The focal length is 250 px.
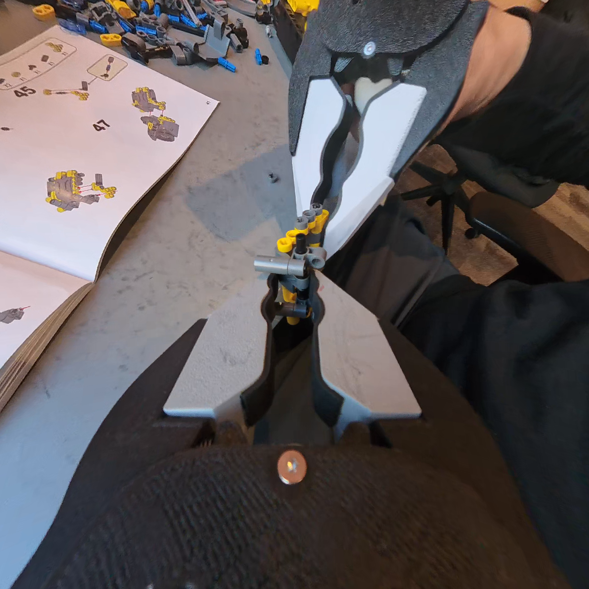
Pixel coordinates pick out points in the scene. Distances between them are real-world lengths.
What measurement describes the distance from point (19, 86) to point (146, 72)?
0.083 meters

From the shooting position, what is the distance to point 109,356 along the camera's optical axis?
122mm

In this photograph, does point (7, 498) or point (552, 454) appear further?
point (552, 454)

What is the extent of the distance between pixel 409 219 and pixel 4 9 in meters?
0.405

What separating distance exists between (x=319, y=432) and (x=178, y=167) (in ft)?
0.647

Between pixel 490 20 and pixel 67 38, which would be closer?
pixel 490 20

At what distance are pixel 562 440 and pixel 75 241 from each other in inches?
11.07

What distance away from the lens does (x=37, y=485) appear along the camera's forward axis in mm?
99

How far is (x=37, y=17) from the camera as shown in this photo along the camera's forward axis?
0.184 meters

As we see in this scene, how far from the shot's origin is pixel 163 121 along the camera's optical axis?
0.604ft

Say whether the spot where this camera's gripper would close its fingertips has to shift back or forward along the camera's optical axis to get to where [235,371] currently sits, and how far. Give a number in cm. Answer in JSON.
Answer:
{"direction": "back", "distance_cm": 7.8}

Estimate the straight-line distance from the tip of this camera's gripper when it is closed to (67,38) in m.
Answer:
0.248

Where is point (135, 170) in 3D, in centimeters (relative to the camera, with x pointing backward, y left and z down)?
(-15.4, 9.9, -7.7)

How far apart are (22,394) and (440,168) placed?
1834 millimetres

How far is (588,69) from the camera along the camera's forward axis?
16.9 cm

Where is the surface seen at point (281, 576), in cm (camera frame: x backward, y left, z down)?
(-3.8, 0.2, 4.3)

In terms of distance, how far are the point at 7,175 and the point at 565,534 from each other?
32.8 cm

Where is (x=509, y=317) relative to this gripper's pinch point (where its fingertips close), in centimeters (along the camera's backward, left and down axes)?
(-4.3, -17.0, 3.3)

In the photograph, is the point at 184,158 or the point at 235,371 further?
the point at 184,158

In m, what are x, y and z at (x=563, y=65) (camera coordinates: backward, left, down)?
(-0.164, -0.178, -0.151)

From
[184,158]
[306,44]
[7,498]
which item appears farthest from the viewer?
[184,158]

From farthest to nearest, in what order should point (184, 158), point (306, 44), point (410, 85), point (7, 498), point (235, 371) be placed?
point (184, 158) → point (306, 44) → point (410, 85) → point (7, 498) → point (235, 371)

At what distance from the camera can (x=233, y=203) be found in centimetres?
17.8

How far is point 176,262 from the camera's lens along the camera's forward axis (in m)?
0.149

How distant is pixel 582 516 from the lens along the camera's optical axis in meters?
0.118

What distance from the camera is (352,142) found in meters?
0.254

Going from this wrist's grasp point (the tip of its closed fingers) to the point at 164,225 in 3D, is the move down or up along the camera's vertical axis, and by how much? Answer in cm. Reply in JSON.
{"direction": "up", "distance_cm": 2.9}
